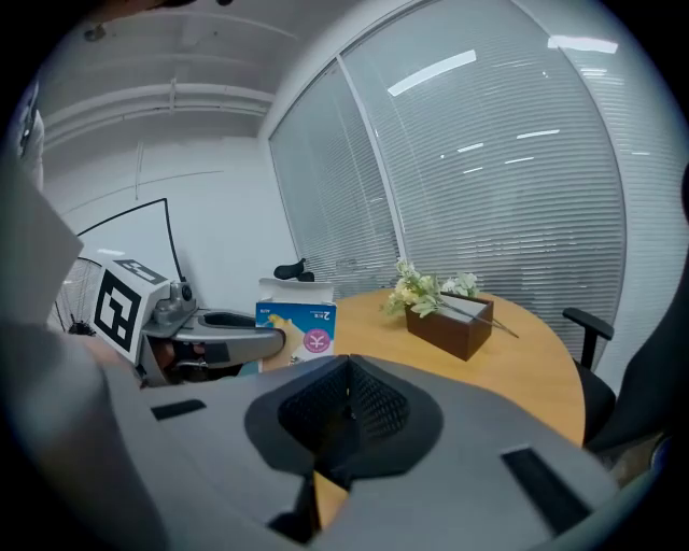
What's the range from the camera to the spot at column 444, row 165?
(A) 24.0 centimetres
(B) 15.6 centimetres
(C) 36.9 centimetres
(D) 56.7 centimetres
(D) 56.7 centimetres
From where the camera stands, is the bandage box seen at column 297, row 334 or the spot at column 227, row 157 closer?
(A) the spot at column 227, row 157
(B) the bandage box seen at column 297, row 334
(B) the bandage box seen at column 297, row 334
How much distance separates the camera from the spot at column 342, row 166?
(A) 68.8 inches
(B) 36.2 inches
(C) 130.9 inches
(B) 36.2 inches
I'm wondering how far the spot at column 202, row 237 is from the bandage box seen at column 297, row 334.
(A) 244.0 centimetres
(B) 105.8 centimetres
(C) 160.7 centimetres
(C) 160.7 centimetres
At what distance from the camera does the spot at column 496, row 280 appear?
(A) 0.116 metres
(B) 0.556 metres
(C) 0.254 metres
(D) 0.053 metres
(B) 0.556 metres
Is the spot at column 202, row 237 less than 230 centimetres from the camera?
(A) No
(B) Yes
(B) Yes
